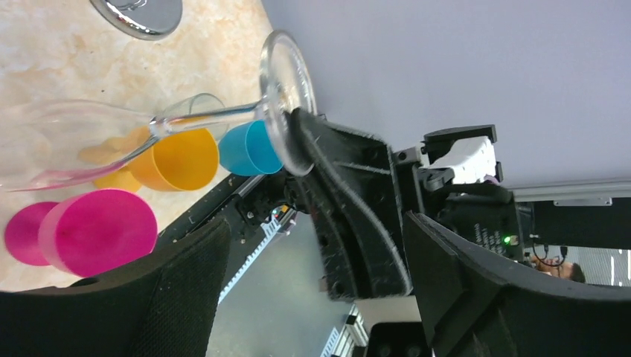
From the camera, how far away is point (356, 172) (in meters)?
0.198

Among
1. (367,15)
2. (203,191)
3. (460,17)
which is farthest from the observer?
(367,15)

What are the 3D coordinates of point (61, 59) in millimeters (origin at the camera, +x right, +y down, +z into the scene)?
(-331, -153, 406)

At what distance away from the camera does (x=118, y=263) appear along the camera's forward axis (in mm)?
300

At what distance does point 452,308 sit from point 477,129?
48.2cm

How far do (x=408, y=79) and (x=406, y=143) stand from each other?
6.87 inches

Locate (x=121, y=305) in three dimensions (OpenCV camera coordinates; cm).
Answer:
(-4.1, 2.6, 6.5)

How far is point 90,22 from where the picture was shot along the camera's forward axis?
0.437 m

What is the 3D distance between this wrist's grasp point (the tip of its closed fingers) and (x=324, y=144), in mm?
45

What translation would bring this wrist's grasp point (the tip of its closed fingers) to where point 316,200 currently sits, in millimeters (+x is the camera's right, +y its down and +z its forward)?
(-2, -7, 35)

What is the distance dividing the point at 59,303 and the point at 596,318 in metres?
0.083

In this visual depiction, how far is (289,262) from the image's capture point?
0.729 m

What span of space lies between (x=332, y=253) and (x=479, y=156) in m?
0.323

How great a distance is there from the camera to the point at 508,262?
90 mm

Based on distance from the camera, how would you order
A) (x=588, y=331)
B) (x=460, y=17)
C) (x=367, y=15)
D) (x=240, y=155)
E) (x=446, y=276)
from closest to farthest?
(x=588, y=331), (x=446, y=276), (x=240, y=155), (x=460, y=17), (x=367, y=15)

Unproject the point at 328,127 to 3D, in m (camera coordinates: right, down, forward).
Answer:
(0.004, -0.029, 0.184)

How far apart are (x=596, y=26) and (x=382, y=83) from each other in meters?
0.403

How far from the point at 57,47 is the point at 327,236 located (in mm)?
444

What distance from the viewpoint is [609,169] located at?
0.674 metres

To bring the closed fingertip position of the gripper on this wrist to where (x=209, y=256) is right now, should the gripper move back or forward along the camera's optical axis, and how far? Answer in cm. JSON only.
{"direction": "back", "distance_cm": 3.3}

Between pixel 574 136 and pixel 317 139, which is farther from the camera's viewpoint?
pixel 574 136

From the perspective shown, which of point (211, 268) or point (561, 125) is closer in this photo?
point (211, 268)

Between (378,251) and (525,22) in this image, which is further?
(525,22)

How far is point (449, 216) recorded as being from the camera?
0.261 meters

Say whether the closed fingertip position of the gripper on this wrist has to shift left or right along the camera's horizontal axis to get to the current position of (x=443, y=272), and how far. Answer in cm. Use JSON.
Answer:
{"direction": "right", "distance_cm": 3.9}

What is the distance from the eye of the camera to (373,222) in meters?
0.182

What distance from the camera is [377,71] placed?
77.5cm
